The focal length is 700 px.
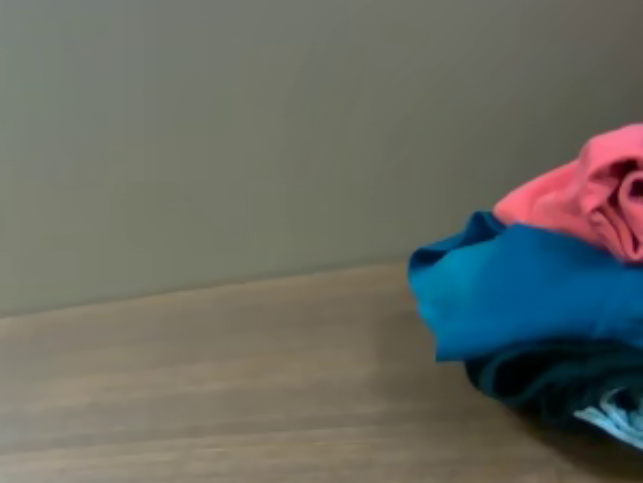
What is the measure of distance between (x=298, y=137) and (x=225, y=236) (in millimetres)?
113

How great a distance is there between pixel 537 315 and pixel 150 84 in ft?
1.205

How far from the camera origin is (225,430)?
1.431 ft

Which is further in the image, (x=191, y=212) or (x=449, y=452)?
(x=191, y=212)

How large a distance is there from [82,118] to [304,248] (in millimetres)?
224

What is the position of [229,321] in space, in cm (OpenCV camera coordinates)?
(-7.8, 6.7, 57.6)

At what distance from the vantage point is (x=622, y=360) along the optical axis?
32.5 centimetres

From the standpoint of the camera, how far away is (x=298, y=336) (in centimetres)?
53.4

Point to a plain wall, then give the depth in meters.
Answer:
[99,103], 0.576 meters

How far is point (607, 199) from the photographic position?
1.203 feet

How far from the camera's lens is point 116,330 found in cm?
60.1

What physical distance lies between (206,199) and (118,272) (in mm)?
118

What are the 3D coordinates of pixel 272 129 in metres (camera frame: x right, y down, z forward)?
(-0.042, -0.092, 0.582)

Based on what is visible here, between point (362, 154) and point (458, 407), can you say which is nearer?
point (458, 407)

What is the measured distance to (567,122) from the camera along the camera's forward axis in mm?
576

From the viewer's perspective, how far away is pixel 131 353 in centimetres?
55.3

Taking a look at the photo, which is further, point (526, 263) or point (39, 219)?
point (39, 219)

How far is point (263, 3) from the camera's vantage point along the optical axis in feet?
1.768
